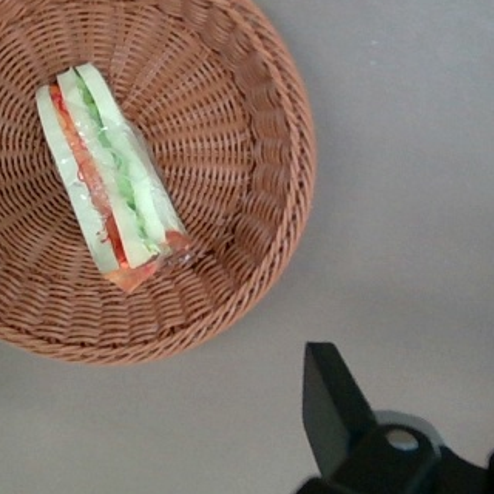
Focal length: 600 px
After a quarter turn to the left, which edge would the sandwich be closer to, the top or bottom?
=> bottom
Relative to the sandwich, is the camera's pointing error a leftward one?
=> no
